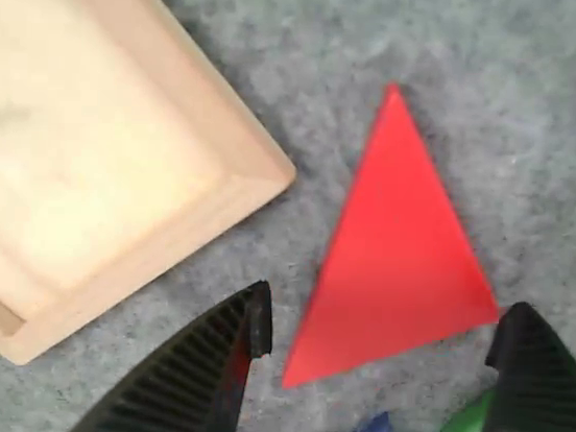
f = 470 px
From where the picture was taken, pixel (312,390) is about 6 inches away.
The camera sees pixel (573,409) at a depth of 3 inches.
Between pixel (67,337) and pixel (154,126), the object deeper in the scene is pixel (67,337).
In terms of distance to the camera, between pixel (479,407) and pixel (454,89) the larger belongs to pixel (479,407).
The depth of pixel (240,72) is 4 inches.
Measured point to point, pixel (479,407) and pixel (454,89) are 4 inches apart.
